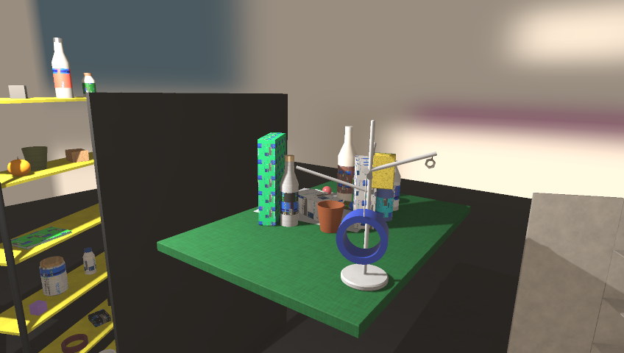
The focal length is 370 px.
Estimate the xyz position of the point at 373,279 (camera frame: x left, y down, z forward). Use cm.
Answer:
(-14.1, 23.8, 84.5)

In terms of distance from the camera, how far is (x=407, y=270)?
92.3cm

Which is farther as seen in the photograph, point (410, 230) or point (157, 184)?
point (157, 184)

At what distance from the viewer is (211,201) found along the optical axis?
1.58 meters

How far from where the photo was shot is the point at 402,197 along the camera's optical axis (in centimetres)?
156.0

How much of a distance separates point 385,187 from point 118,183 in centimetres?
89.2

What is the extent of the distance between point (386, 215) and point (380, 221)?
1.784 feet

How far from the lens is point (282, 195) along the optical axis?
1185mm

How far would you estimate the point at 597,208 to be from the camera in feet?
5.25

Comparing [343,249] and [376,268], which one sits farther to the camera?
[376,268]

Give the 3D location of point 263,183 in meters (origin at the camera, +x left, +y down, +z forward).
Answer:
(0.154, 0.022, 1.171)

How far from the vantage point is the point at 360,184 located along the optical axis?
1.16 meters

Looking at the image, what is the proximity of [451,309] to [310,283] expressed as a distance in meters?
1.90

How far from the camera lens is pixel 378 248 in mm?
737

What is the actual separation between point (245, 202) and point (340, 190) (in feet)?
1.73

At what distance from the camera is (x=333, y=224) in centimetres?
113.9

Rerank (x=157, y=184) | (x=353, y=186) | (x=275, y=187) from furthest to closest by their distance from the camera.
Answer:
(x=157, y=184), (x=275, y=187), (x=353, y=186)

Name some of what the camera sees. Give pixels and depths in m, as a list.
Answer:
- bottle (385, 203): 1.253 m
